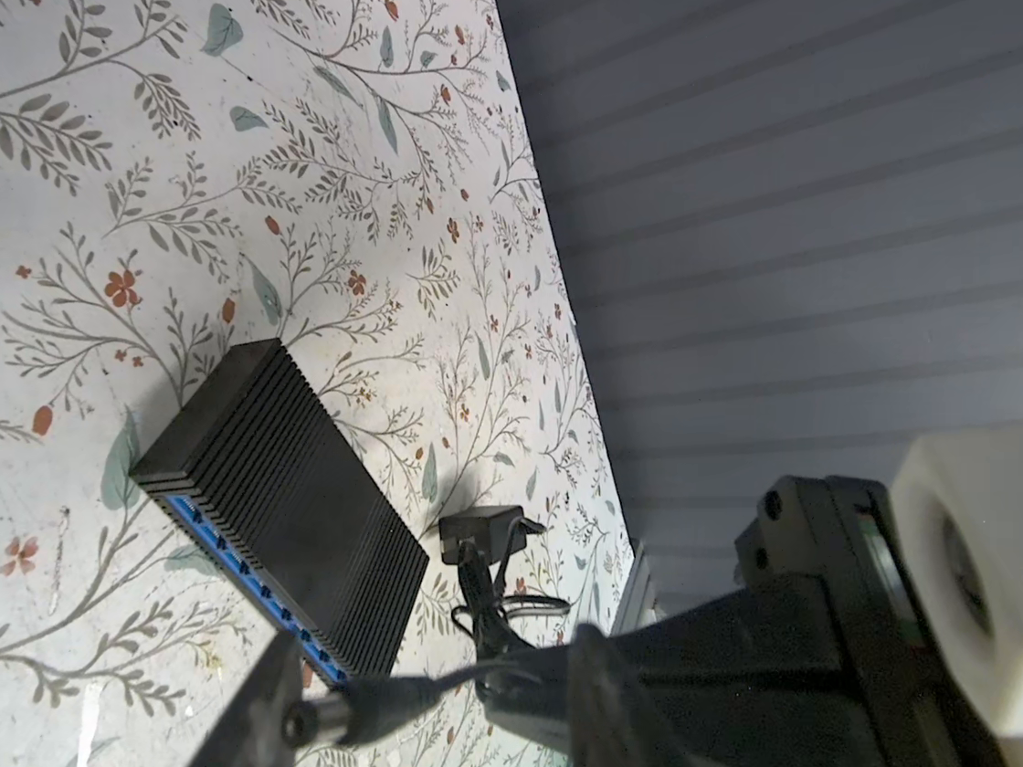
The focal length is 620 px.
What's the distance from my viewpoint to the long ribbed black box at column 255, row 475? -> 23.0 cm
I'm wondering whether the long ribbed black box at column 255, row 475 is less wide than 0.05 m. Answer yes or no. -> no
